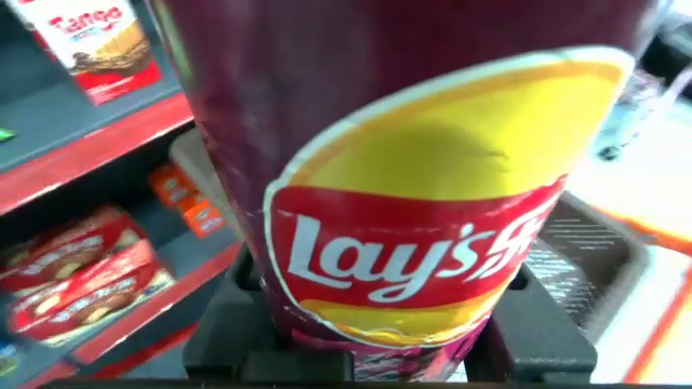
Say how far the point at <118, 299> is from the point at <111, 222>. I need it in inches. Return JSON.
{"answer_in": 6.2}

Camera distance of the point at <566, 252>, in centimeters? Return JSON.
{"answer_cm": 47.5}

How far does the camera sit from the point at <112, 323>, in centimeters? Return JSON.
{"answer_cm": 68.3}

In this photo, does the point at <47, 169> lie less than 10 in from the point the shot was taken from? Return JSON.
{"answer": false}

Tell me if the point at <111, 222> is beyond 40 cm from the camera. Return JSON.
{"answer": true}

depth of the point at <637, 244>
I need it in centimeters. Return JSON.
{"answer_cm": 41.4}

